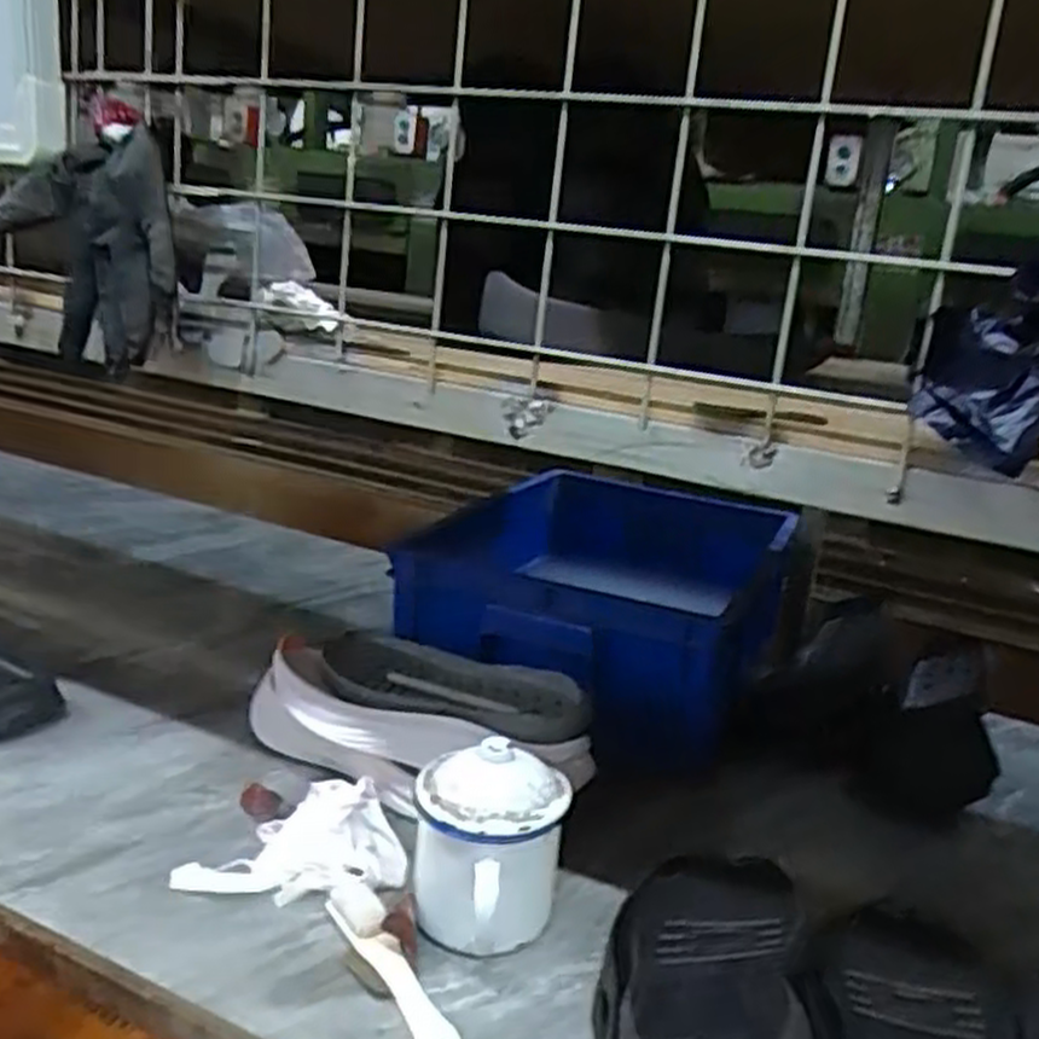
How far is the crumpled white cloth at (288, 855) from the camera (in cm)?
73.5
